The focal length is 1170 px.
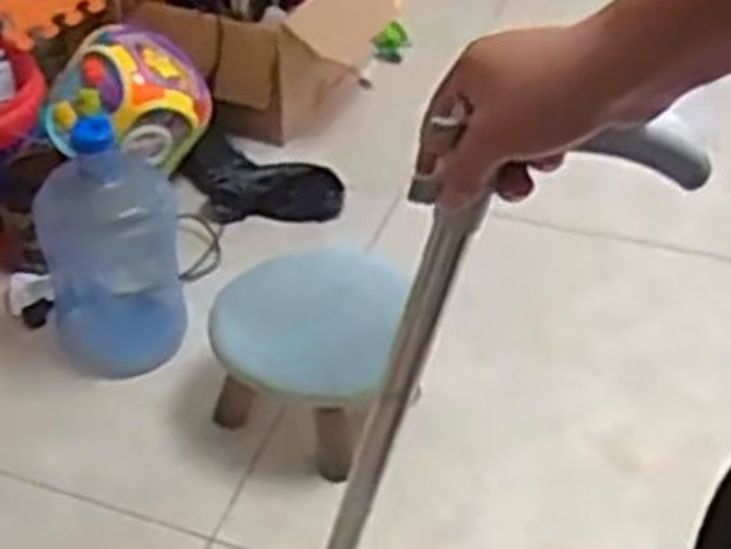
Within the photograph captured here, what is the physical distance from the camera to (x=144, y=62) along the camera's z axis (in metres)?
2.176

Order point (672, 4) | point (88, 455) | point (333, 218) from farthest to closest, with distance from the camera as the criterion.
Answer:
point (333, 218) > point (88, 455) > point (672, 4)

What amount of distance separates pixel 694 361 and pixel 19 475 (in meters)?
1.087

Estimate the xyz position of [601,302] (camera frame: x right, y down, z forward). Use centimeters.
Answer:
(36.8, 4.8, 195.2)

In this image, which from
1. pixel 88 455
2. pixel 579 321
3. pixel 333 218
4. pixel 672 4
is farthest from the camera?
pixel 333 218

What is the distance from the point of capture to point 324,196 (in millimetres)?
2332

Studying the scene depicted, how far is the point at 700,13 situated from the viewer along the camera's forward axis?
0.481m

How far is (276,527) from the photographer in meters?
1.528

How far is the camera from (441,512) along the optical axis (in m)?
1.594

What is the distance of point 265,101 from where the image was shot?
7.747 ft

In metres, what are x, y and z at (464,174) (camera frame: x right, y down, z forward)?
(0.042, -0.044, 0.546)

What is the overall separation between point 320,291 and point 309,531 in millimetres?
353

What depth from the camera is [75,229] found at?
1794 mm

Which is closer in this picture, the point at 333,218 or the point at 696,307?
the point at 696,307

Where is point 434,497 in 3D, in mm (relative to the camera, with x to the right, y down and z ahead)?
(91, 304, 1605)

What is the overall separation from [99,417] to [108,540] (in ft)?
0.825

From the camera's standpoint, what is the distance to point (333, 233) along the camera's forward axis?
2.229m

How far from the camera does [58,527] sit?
1587mm

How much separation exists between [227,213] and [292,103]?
1.075 ft

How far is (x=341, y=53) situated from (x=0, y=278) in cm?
97.3

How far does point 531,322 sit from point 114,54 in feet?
2.932

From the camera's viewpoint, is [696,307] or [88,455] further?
[696,307]

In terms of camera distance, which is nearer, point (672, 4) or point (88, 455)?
point (672, 4)
